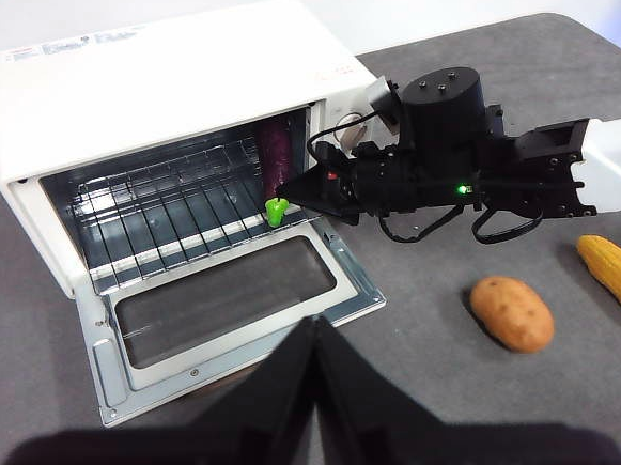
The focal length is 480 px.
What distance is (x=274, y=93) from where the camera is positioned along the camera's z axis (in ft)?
1.548

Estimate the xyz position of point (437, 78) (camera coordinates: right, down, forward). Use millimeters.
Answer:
(103, -124, 393)

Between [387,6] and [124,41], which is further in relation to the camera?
[387,6]

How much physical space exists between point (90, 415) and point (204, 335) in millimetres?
131

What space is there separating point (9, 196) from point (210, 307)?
0.233 m

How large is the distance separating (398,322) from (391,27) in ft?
2.027

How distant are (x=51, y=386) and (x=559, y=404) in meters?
0.512

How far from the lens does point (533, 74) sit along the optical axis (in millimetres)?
890

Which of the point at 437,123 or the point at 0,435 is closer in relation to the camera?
the point at 437,123

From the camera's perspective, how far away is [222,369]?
458 millimetres

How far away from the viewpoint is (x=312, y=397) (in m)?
0.119

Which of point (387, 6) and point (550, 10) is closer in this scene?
point (387, 6)

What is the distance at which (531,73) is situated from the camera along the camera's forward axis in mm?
892

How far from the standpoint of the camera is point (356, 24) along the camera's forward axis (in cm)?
88.2

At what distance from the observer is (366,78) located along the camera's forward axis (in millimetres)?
493

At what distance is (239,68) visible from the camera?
19.69 inches

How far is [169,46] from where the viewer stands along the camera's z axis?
527mm

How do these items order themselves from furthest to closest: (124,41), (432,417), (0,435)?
(124,41), (0,435), (432,417)

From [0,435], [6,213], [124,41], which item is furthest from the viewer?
[6,213]

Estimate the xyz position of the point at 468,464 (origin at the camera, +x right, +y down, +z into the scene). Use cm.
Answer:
(1.7, 2.5, 5.1)

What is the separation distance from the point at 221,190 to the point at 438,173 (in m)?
0.308

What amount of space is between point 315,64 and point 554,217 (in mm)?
276

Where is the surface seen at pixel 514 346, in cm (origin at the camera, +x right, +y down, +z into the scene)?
(21.2, 11.9, 50.4)
